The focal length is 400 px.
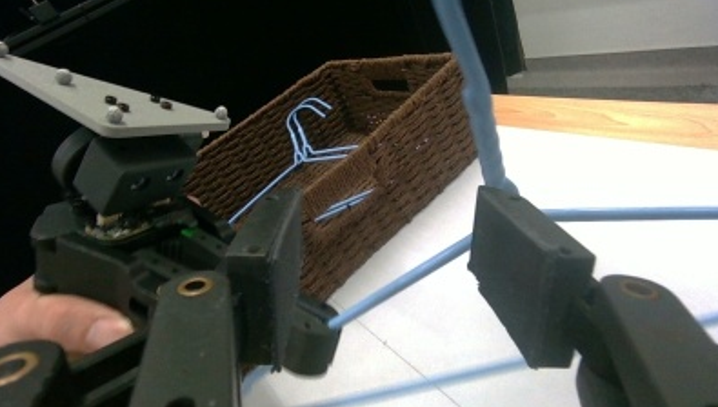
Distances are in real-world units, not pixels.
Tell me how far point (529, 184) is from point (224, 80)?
94.0cm

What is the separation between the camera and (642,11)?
56.02 inches

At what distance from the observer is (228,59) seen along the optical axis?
1077mm

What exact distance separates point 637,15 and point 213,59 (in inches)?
58.81

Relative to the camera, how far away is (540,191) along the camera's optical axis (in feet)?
1.241

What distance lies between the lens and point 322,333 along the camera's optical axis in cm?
15.1

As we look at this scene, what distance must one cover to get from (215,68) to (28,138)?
46.5 cm

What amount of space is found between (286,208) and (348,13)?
1303 millimetres

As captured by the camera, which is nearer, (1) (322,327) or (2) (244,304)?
(2) (244,304)

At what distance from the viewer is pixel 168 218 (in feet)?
0.599

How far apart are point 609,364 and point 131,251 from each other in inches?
6.79

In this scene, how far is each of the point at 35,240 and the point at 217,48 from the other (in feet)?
3.384

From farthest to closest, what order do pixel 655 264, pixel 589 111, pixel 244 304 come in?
pixel 589 111 → pixel 655 264 → pixel 244 304

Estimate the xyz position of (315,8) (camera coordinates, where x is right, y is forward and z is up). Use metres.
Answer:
(-0.132, 1.180, 0.591)

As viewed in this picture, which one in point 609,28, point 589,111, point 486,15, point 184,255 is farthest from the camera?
point 609,28

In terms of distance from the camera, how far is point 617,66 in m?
1.567

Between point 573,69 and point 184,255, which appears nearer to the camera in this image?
point 184,255

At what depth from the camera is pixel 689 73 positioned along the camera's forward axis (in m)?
1.391

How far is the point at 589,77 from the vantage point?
1.623 m

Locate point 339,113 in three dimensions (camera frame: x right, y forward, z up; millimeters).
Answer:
(-32, 615, 141)

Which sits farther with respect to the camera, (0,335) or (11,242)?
(11,242)

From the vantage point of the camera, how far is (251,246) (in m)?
0.076

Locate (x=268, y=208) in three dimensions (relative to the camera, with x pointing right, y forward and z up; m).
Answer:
(-0.022, 0.095, -0.001)
